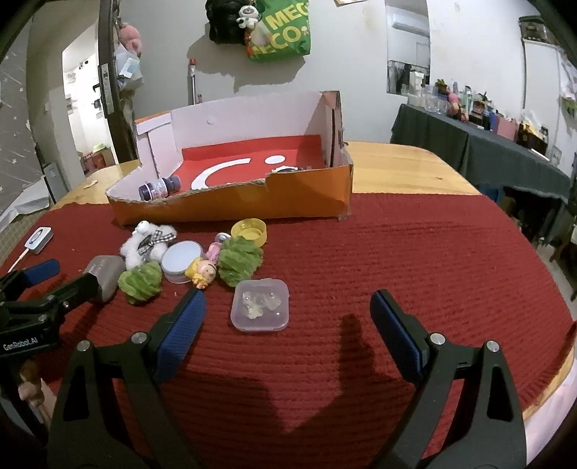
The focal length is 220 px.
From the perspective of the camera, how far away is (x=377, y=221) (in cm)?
20.4

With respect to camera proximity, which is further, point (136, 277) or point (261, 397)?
point (136, 277)

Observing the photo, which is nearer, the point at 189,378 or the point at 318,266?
the point at 189,378

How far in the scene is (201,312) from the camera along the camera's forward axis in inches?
4.16

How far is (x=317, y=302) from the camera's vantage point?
0.463 feet

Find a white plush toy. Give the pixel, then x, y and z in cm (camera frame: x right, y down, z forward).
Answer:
[148, 242], at (-13.0, 1.0, 18.1)

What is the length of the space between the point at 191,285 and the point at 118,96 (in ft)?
3.240

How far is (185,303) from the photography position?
0.303 ft

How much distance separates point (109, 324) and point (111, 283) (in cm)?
3.5

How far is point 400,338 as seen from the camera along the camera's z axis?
7.3 centimetres

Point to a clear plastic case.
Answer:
[260, 305]

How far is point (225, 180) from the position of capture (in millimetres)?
296

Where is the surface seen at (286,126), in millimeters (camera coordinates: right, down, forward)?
(0, -175, 343)

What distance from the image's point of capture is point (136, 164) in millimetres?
464

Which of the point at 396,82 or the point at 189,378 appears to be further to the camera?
the point at 396,82

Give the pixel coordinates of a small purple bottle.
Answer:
[159,188]

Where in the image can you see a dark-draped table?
(487,152)

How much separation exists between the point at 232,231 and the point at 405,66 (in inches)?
54.64

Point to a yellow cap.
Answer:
[249,231]

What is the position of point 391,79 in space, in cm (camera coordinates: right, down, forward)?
(60.0, -86.9, 95.5)

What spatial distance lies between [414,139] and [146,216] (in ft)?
3.857

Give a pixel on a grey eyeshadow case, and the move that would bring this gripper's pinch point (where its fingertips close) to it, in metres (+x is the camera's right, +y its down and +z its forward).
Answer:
(105, 276), offset (-0.155, 0.002, 0.011)

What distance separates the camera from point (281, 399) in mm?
92
